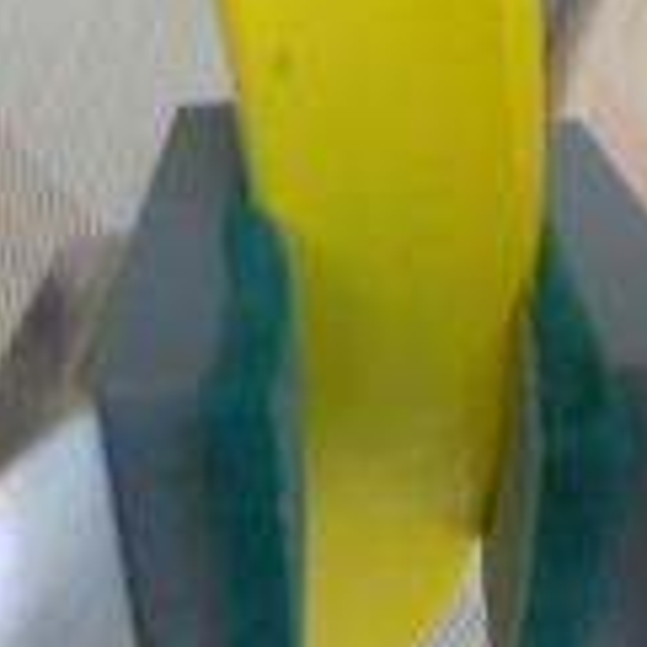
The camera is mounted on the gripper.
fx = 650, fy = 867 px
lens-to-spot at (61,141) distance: 16.6 centimeters.
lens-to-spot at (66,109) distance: 16.4 centimeters.
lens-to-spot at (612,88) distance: 15.7 centimeters.
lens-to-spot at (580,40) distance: 14.4 centimeters.
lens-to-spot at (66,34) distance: 15.7 centimeters.
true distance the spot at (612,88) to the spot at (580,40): 1.9 centimeters.
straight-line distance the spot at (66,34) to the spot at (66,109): 1.4 centimeters.
